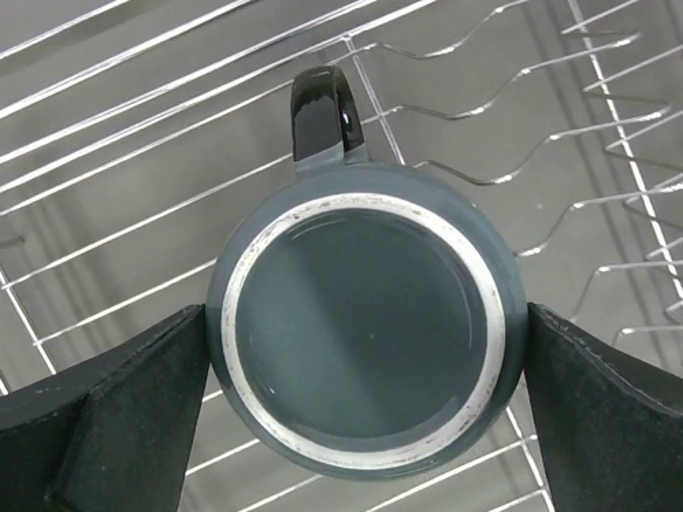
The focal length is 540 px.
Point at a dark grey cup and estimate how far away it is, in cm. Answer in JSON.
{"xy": [368, 314], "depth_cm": 13.2}
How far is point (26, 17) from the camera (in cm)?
25.8
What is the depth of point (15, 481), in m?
0.066
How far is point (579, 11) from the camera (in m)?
0.280
